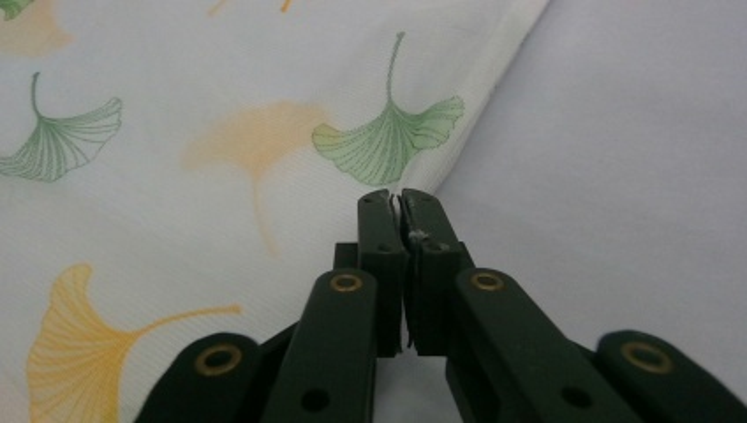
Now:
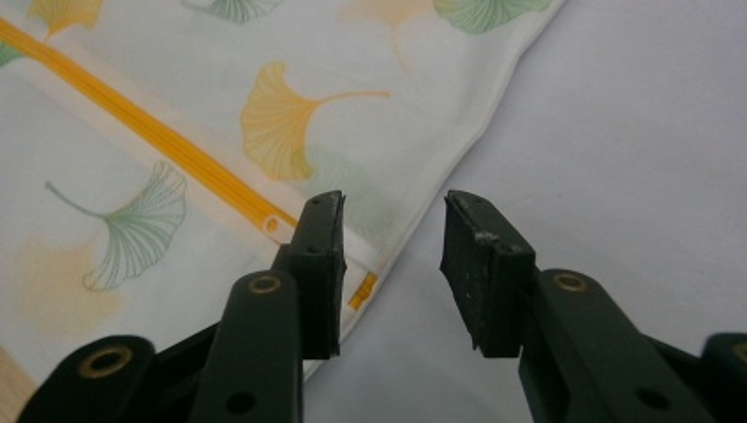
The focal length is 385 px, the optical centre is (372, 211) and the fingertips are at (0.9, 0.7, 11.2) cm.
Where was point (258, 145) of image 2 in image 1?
[53, 407]
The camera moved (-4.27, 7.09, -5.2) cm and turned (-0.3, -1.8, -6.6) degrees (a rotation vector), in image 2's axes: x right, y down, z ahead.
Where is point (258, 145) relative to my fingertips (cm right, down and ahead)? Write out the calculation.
In image 1: (53, 407)
Lens distortion: small
Without the rotation = (53, 407) rotated by (0.3, 1.8, 6.6) degrees = (54, 363)
Shift in y = 363 - 145 = 218 px
Pixels from centre = 363 - 211 = 152 px
Depth = (focal length × move down - pixels from centre × move ahead) / shift = (385 × 7.09 - 152 × (-5.2)) / 218 = (2729.65 - (-790.4)) / 218 = 3520.05 / 218 = 16.1 cm
Right of the camera = (x - centre x) × depth / focal length = (258 - 372) × 16.1 / 385 = -4.8 cm
Down from the camera = (y - centre y) × depth / focal length = (145 - 211) × 16.1 / 385 = -2.8 cm
From the fingertips = (right, down, depth) - fingertips = (-4.8, -2.8, 16.1) - (0.9, 0.7, 11.2) = (-5.7, -3.5, 4.9) cm
Between the fingers? no
